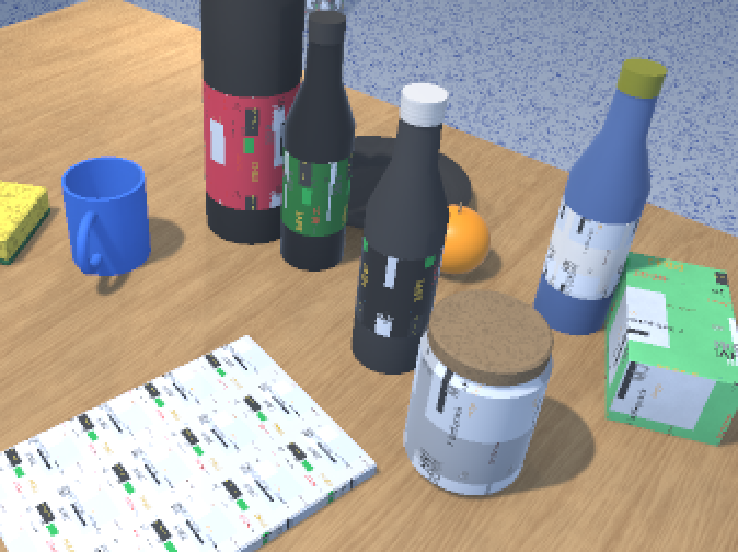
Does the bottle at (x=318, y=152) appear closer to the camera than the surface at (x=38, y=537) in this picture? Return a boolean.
false

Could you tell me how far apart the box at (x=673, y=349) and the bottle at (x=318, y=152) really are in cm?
30.6 cm

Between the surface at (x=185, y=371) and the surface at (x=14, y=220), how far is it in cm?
24.0 cm

